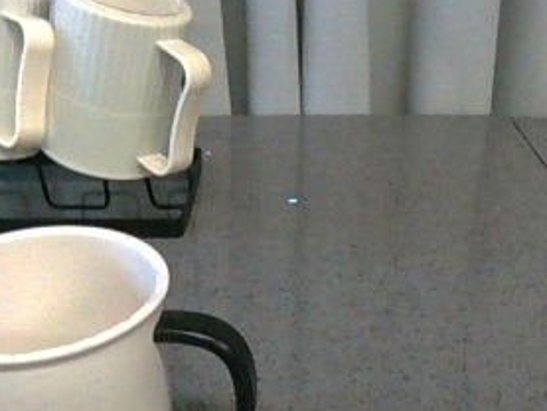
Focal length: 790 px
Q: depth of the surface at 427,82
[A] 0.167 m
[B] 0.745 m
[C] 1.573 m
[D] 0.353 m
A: [B]
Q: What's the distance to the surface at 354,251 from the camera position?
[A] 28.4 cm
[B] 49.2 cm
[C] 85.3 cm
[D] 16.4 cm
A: [B]
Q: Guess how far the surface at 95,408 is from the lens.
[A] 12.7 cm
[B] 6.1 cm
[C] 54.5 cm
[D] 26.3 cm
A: [D]
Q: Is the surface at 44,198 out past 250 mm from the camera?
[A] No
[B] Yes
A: [B]
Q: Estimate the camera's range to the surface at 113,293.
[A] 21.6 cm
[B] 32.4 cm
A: [B]
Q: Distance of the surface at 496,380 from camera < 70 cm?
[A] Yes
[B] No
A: [A]
